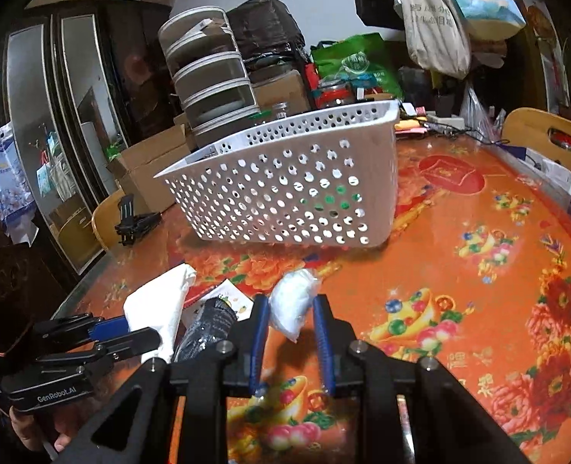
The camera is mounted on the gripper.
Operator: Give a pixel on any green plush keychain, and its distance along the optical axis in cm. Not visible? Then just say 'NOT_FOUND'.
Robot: NOT_FOUND
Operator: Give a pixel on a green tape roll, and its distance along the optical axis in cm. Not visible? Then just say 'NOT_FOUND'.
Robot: NOT_FOUND
